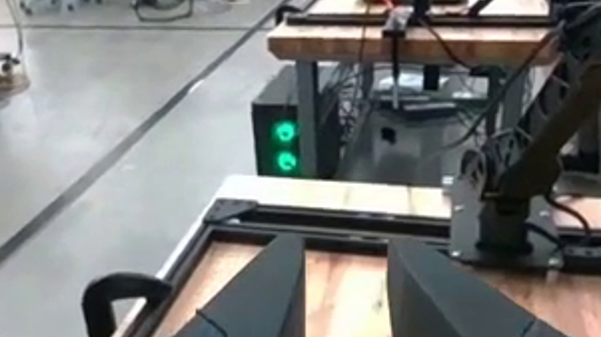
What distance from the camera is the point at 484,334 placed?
0.258 ft

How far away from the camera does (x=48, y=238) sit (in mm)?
2449

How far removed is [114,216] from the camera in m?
2.58

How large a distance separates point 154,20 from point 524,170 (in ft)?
17.01

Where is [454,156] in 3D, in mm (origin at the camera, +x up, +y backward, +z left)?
(49, -2592, -614)

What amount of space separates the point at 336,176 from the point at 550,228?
1.65 meters

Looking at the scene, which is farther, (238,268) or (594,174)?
(594,174)

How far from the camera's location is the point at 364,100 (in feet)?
9.34

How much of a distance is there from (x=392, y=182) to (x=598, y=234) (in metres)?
1.63

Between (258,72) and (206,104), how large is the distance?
60.9cm

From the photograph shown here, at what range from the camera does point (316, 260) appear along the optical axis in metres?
0.80

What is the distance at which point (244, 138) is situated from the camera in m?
3.20

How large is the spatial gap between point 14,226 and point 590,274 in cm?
230.2

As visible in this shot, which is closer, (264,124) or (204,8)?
(264,124)

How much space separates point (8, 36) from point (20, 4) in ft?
3.06

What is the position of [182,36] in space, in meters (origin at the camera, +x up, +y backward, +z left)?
(1.030, -5.023, 0.921)

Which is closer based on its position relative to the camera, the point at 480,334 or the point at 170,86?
the point at 480,334

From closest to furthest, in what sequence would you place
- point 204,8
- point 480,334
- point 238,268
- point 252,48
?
point 480,334 → point 238,268 → point 252,48 → point 204,8

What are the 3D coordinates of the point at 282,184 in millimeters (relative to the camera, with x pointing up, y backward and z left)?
(-24, -982, 28)

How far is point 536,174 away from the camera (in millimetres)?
697

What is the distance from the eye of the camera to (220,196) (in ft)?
3.11

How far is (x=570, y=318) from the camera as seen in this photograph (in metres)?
0.70

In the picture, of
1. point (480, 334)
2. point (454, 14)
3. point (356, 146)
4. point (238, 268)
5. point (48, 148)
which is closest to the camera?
point (480, 334)
